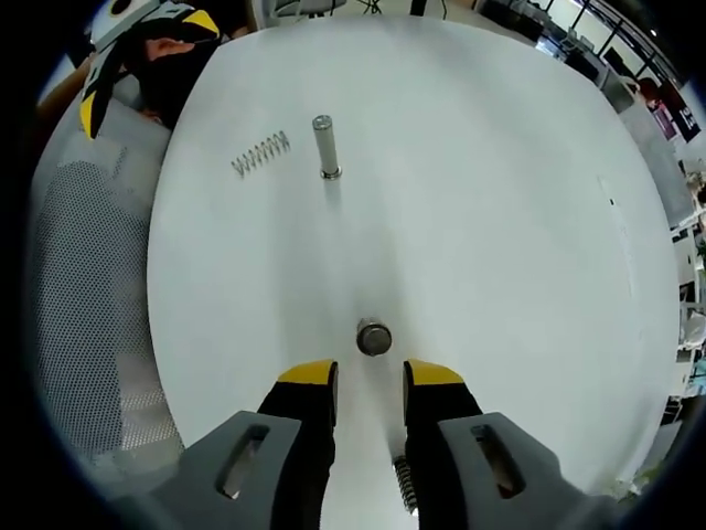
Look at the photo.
Estimate how far from the lens the point at (x=298, y=107) is. (in inches)
Answer:
approx. 7.6 inches
Q: distance between the point at (x=520, y=158) and the point at (x=355, y=275)? (in inches)
Answer:
approx. 8.2 inches
what depth is the point at (x=436, y=361) at
(in inches)
Answer:
approx. 5.6 inches
Guess how far the point at (x=355, y=275) is from the lens. (in inches)
Answer:
approx. 6.1 inches
From where this photo was taken, how far away is the point at (x=190, y=343)? (in inches)
Answer:
approx. 5.5 inches
I want to know how far the point at (x=549, y=219) is from the camera. (in inches)
Answer:
approx. 6.8 inches
Depth reading at the point at (x=280, y=186)? (in inches)
Answer:
approx. 6.7 inches
If I'm looking through this camera, how far away is the point at (x=520, y=158)? (in inches)
Answer:
approx. 7.3 inches
